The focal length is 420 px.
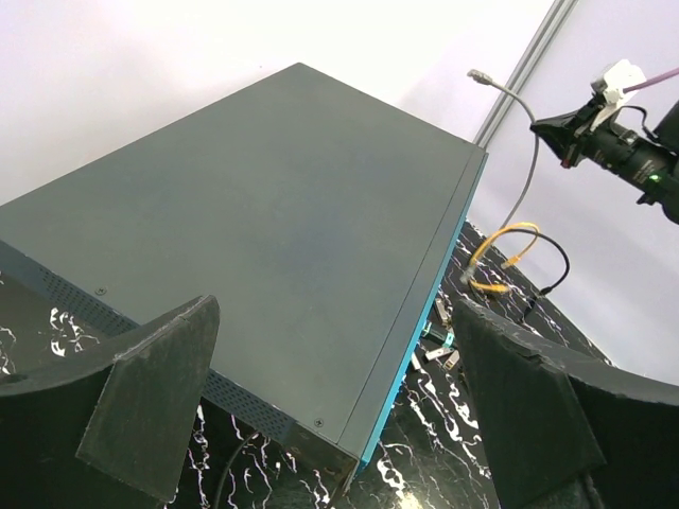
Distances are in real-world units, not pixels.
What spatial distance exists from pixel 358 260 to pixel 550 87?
79.9 cm

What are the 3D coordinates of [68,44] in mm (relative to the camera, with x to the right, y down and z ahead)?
(-306, -241, 459)

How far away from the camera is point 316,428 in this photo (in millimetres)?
230

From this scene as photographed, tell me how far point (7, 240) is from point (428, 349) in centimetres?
59.6

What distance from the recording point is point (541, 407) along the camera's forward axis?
8.8cm

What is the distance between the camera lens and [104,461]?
0.258 feet

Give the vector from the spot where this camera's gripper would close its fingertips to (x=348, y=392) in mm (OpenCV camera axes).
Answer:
(6, 62, 102)

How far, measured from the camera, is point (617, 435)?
0.06 metres

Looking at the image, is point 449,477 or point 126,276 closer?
point 126,276

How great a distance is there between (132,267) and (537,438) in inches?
10.13

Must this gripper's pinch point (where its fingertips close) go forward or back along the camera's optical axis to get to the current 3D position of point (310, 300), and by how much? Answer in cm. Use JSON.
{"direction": "forward", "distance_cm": 14.3}

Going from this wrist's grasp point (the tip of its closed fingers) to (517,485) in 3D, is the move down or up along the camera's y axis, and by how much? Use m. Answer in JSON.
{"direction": "down", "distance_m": 0.036}

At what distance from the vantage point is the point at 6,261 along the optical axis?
269 mm

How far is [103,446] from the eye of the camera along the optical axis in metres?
0.08

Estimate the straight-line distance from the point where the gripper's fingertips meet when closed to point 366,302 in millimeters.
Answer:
157

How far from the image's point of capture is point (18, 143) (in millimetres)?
505

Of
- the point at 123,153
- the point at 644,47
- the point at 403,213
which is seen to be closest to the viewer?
the point at 123,153

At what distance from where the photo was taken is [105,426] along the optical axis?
0.08m

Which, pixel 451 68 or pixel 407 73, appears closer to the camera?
pixel 407 73

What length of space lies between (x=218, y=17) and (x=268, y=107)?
169mm

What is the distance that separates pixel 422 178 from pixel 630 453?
1.332 feet

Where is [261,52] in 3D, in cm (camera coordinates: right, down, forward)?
(-11.4, -29.4, 58.7)

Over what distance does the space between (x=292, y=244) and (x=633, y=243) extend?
0.80 metres

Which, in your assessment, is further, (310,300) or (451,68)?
(451,68)

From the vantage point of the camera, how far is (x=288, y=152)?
41.3cm

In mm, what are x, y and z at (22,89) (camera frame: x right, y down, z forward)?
(-364, -193, 468)

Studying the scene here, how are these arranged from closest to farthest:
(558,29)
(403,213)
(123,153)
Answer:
(123,153) < (403,213) < (558,29)
